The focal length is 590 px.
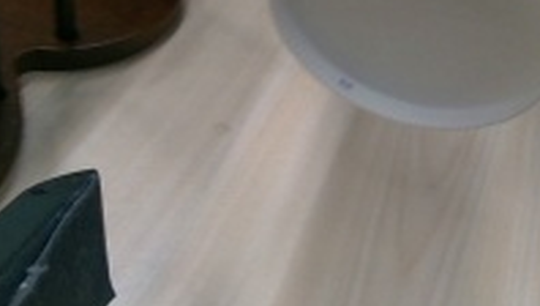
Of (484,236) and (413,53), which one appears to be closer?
(413,53)

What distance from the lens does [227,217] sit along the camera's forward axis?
195 mm

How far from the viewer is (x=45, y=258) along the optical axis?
0.253 ft

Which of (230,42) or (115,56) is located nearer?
(115,56)

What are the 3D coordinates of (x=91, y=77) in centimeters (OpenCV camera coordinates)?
(-6.6, -2.8, 22.0)

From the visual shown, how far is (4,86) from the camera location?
19.0 centimetres

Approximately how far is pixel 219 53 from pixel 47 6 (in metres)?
0.068

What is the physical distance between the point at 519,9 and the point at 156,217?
128 mm

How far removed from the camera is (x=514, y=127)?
25.9cm

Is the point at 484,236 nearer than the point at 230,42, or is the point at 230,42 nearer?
the point at 484,236

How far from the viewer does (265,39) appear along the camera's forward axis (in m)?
0.257

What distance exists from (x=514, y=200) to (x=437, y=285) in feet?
0.190

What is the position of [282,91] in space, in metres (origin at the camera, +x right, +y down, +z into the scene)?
(0.005, -0.025, 0.239)

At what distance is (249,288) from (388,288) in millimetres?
46

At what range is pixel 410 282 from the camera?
0.640 feet

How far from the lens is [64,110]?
0.207 metres

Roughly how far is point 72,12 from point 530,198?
187mm

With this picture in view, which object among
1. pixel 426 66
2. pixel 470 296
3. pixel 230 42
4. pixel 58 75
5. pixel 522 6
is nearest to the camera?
pixel 522 6

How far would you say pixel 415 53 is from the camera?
11.4cm

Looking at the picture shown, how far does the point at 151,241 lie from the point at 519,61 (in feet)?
0.396

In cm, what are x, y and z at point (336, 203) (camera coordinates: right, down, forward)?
(2.4, 1.8, 21.0)

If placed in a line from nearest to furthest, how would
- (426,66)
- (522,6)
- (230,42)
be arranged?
(522,6), (426,66), (230,42)

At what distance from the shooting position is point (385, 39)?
0.372 ft
